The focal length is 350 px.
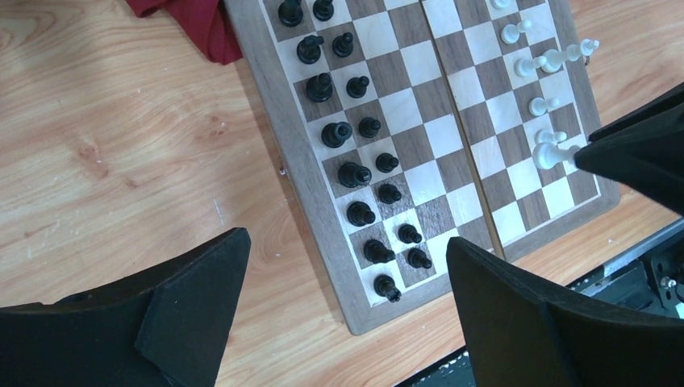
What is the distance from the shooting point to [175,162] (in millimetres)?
266

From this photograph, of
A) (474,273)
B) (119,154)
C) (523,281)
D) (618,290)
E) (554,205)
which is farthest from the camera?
(618,290)

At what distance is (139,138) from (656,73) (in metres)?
0.51

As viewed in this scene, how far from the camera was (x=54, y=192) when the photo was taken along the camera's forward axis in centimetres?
24.8

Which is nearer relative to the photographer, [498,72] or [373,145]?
[373,145]

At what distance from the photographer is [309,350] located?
0.30 m

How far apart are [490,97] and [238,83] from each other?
20.9 cm

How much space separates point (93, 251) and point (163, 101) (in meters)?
0.12

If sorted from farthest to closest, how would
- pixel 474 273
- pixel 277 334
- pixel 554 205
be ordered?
pixel 554 205
pixel 277 334
pixel 474 273

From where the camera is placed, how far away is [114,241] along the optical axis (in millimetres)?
259

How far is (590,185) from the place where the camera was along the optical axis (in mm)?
329

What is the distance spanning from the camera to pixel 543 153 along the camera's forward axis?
24.2cm

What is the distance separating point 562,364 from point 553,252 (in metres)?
0.33

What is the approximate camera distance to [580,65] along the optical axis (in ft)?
1.05

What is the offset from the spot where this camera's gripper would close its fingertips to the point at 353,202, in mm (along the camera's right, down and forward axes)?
(5, -14, 125)

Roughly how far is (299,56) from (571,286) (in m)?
0.35

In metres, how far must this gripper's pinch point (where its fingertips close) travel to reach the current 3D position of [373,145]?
0.14

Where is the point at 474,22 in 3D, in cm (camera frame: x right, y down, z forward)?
(10.6, -14.5, 28.8)

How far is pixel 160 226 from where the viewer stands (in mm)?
266

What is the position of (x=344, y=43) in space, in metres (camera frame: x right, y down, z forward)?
(-0.003, -0.109, 0.248)

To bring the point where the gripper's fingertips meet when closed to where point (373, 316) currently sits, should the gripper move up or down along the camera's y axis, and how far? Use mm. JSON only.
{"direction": "down", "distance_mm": 79}

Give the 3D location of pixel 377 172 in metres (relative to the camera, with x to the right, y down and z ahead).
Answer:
(0.024, -0.019, 0.277)

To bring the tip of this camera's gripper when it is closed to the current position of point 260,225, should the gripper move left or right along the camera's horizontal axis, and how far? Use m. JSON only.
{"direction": "left", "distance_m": 0.070}

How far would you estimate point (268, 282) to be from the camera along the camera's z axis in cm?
28.8

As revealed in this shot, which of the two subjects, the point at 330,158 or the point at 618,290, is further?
the point at 618,290

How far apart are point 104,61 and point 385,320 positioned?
0.956 ft
